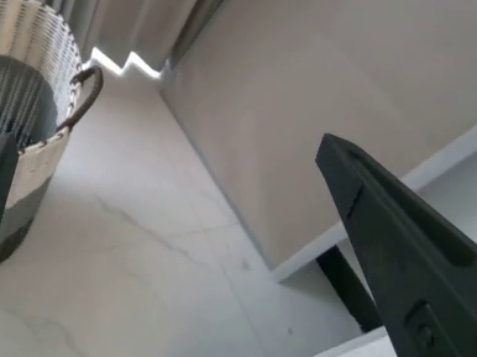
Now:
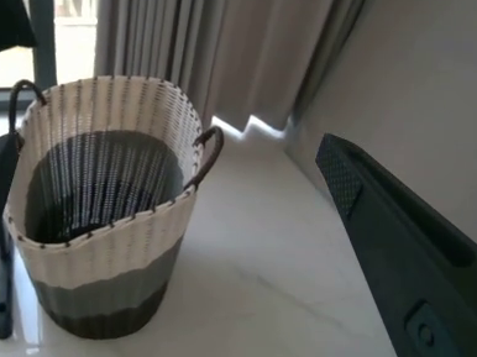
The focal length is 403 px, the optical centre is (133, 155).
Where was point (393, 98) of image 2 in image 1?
[259, 56]
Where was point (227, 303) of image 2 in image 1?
[91, 237]
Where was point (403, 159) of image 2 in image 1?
[258, 114]
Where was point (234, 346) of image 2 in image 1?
[93, 277]
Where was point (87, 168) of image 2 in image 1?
out of view
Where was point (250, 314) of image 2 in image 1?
[111, 247]
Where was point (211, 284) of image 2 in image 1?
[77, 219]
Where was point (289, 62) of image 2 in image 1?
[175, 4]
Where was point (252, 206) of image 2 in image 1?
[123, 145]
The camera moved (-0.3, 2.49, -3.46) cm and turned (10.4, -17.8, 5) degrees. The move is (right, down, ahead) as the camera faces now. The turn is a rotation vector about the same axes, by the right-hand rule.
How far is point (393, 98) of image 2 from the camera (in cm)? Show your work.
In image 1: (259, 56)
Lens distortion: small
Corrected for the turn = (259, 56) rotated by (-10.4, 17.8, -5) degrees = (402, 104)
Shift in x = 402 - 393 = 9 px, too small to triangulate
Estimated depth ≈ 133.7 cm
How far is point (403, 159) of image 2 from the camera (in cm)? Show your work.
In image 1: (258, 114)
Lens distortion: too large to triangulate
Estimated depth ≈ 129.2 cm
